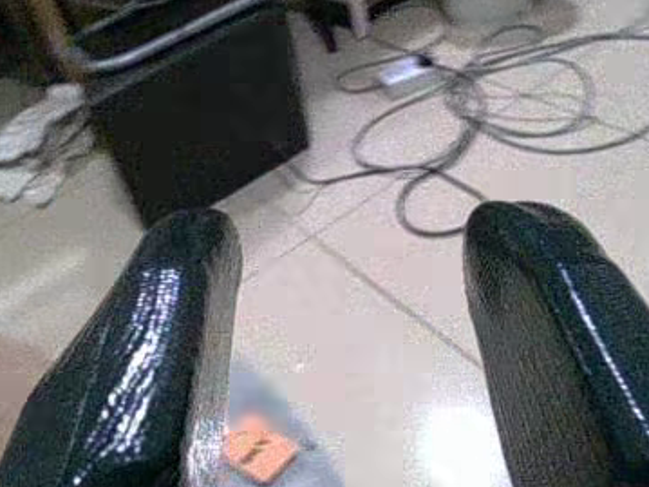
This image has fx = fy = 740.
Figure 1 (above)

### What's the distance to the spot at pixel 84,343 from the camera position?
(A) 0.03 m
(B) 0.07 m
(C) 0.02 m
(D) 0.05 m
(B)

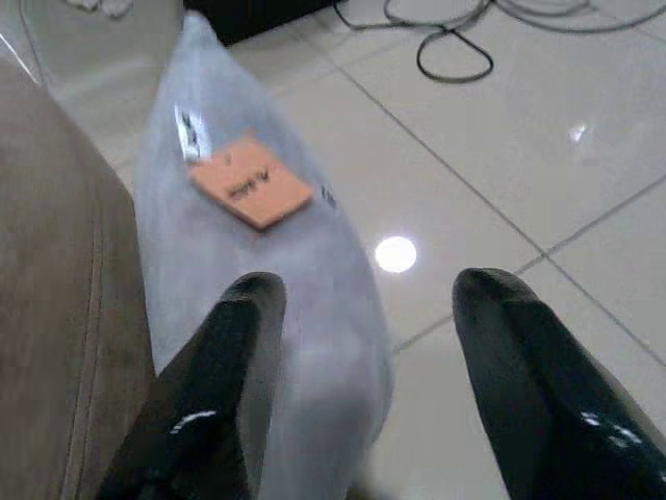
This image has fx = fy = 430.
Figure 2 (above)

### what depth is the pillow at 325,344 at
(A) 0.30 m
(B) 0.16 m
(B)

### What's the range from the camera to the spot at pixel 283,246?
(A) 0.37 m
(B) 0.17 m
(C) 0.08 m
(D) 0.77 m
(B)

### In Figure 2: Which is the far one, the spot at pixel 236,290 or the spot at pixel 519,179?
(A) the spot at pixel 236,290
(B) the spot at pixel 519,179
(B)

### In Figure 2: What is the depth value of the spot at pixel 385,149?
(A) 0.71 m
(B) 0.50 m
(A)

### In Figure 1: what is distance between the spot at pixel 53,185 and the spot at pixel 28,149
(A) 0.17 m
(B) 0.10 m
(B)

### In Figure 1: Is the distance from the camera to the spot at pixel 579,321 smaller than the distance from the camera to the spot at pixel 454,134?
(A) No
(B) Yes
(B)

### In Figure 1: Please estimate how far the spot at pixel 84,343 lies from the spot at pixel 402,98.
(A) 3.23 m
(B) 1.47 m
(B)

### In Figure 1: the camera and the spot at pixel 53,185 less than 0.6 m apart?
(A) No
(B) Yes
(A)

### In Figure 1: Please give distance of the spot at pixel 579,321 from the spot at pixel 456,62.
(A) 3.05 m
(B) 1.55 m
(B)

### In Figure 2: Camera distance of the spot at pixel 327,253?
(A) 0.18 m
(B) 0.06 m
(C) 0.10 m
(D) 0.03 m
(A)

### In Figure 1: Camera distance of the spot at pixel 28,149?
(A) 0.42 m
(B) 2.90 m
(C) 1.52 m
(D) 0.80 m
(C)

